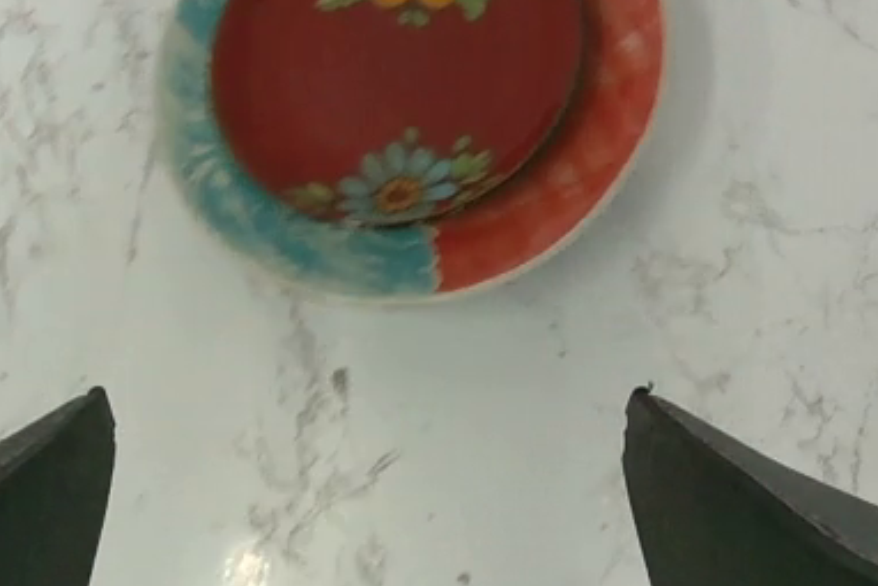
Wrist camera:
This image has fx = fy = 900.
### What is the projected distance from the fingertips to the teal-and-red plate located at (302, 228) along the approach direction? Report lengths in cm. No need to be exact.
18 cm.

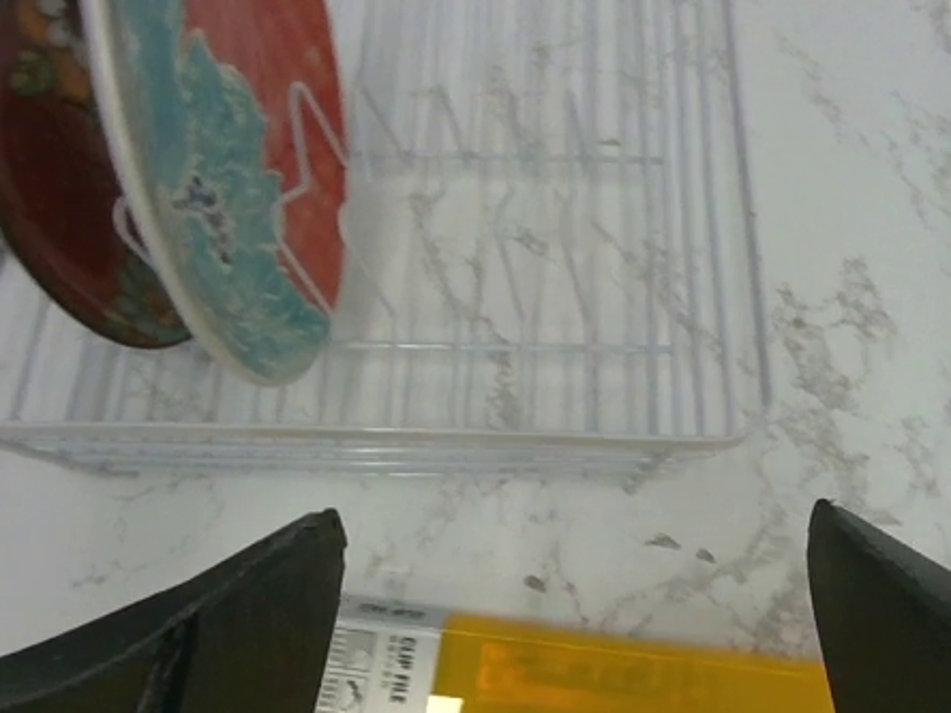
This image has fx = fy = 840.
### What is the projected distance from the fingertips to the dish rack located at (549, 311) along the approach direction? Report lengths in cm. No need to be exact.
24 cm.

